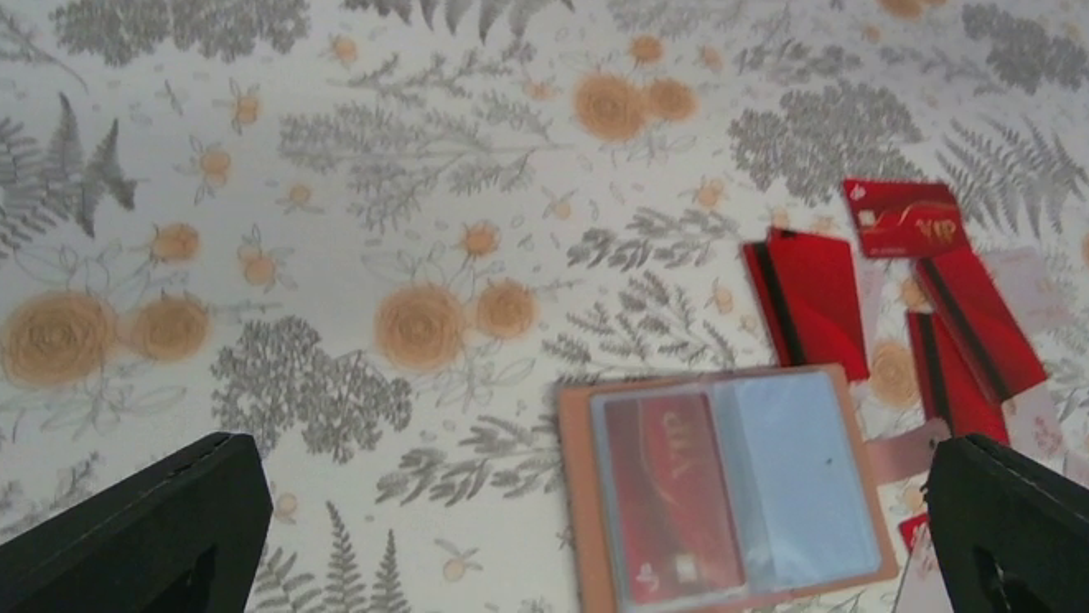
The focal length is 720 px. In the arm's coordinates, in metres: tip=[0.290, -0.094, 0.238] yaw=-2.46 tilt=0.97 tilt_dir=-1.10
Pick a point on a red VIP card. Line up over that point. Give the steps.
Red VIP card: pixel (682, 562)
Spot straight below the gripper: (436, 559)
Error right in the image: about 0.105 m
Error up in the image: about 0.000 m
Image right, in the arm's axes = (cos(yaw), sin(yaw)) = (cos(-2.46), sin(-2.46)) = (-0.777, -0.630)
Image up, in the arm's axes = (-sin(yaw), cos(yaw)) = (0.630, -0.777)
Move = error right * image right + error up * image up = 0.105 * (-0.777, -0.630) + 0.000 * (0.630, -0.777) = (-0.082, -0.066) m
Goal = tip + move = (0.290, -0.094) + (-0.082, -0.066) = (0.208, -0.160) m
Length of the move = sqrt((-0.082)^2 + (-0.066)^2) = 0.105 m
Lined up before moving (within 0.02 m)? 0.105 >= 0.02, so no
